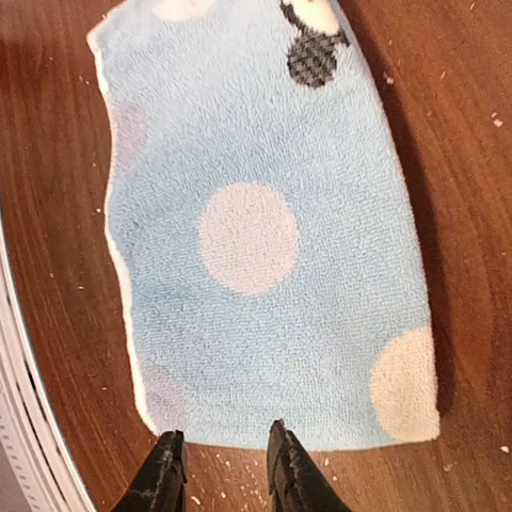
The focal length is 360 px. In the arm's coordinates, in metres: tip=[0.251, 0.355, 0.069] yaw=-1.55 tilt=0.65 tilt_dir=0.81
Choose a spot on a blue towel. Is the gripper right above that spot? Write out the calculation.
Blue towel: at (260, 232)
Where the gripper would land: (290, 389)
Gap right in the image ≈ -0.012 m
Gap up in the image ≈ 0.064 m
Image right, in the arm's axes = (cos(yaw), sin(yaw)) = (cos(-1.55), sin(-1.55)) = (0.021, -1.000)
Image up, in the arm's axes = (-sin(yaw), cos(yaw)) = (1.000, 0.021)
Move = gap right × image right + gap up × image up = -0.012 × (0.021, -1.000) + 0.064 × (1.000, 0.021) = (0.064, 0.013) m
New position = tip + move = (0.251, 0.355) + (0.064, 0.013) = (0.315, 0.368) m
Distance to move = √(0.064² + 0.013²) = 0.065 m
Lined up (within 0.02 m)? 0.065 ≥ 0.02, so no
